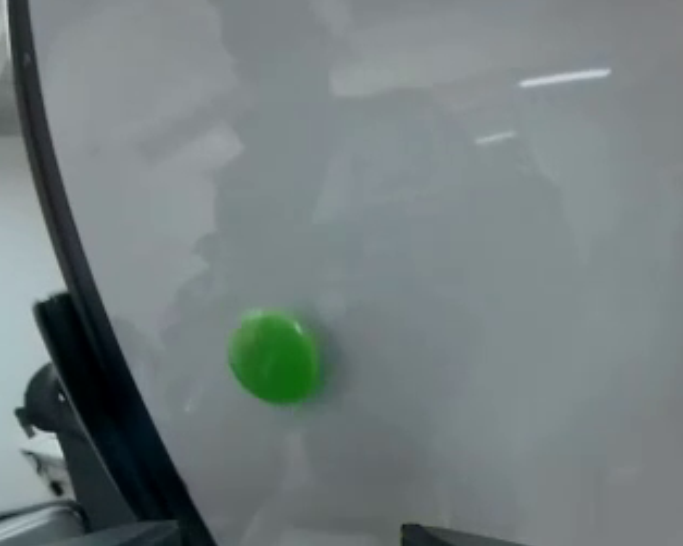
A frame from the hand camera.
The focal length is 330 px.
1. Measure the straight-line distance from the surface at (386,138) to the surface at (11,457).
259.4 centimetres
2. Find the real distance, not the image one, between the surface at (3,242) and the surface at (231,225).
268.1 centimetres
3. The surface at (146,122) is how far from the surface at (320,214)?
9.0 centimetres
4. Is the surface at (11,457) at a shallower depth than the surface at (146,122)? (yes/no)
No
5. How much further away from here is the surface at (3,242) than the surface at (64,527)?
151.8 centimetres
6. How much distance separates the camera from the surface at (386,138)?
10.9 centimetres
